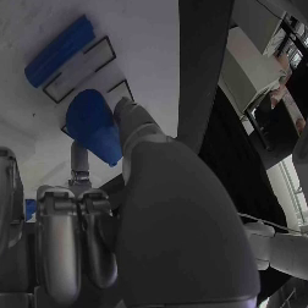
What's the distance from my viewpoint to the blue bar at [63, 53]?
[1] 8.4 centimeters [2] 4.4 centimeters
1
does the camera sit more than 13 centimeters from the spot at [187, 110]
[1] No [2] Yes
2
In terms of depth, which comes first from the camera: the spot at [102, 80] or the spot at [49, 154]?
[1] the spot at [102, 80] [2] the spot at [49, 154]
1
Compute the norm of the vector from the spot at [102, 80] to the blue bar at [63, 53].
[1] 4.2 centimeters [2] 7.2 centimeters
1
